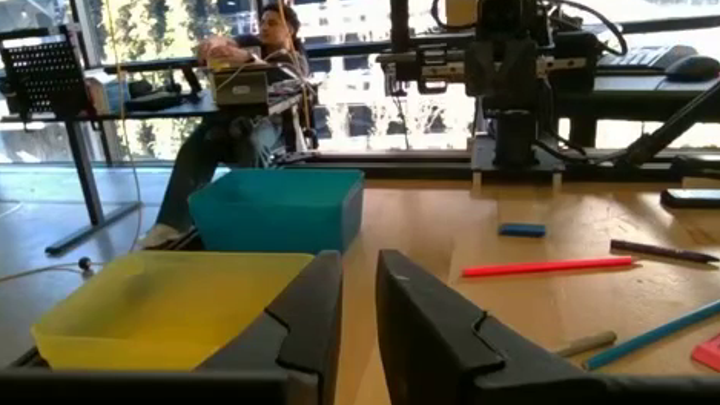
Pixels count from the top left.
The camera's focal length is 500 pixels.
Q1. If this photo were cropped to just its left half, would most of the yellow bin at (169,302) survive the crop?
A1. yes

Q2. Which thirds line could the yellow bin at (169,302) reach without crossing the centre of the frame: left or right?
A2. left

